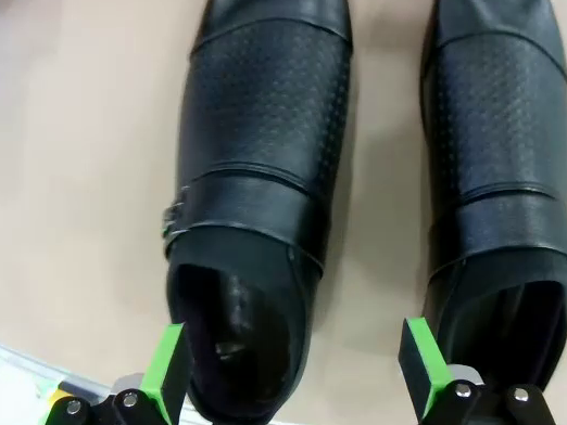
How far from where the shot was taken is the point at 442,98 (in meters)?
0.166

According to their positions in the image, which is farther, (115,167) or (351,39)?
(115,167)

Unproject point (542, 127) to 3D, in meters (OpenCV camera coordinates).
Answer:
(0.115, -0.038, 0.146)

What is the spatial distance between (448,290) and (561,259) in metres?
0.049

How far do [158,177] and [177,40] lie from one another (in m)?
0.089

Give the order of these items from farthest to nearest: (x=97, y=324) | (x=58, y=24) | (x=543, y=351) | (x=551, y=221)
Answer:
(x=97, y=324), (x=58, y=24), (x=543, y=351), (x=551, y=221)

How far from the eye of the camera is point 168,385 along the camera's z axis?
0.105 meters

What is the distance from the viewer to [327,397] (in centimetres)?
28.5

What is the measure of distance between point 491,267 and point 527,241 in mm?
17

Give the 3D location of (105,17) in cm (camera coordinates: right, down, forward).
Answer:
(-11.7, -12.8, 21.9)

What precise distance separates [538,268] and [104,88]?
10.30 inches

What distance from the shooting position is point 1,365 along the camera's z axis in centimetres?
56.6

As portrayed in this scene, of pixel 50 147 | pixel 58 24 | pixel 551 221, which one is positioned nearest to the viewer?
pixel 551 221

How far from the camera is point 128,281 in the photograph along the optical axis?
0.922ft

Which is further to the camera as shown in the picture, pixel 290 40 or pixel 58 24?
pixel 58 24

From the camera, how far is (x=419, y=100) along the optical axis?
0.670 feet

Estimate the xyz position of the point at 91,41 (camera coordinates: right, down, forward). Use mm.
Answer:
(-129, -115, 226)

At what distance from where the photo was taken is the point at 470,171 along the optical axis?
0.151m

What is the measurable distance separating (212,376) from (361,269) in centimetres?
11.6

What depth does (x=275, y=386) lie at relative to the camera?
0.579 feet

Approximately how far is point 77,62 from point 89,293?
18.2cm

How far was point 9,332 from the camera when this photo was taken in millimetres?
341

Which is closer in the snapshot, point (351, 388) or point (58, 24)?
point (58, 24)
